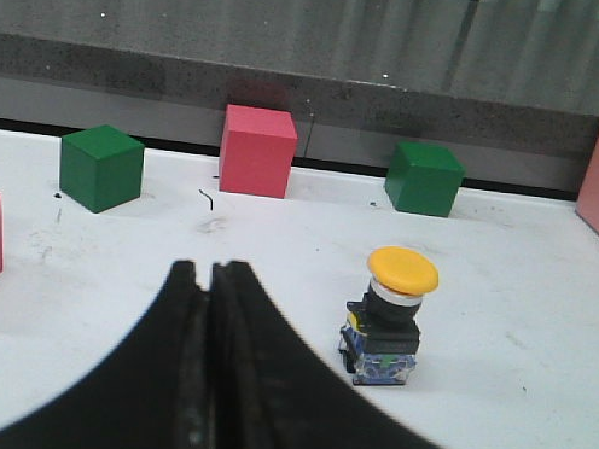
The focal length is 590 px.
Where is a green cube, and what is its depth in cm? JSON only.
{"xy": [102, 159], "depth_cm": 44.4}
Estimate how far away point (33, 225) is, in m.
0.44
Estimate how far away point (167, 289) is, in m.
0.11
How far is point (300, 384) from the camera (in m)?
0.07
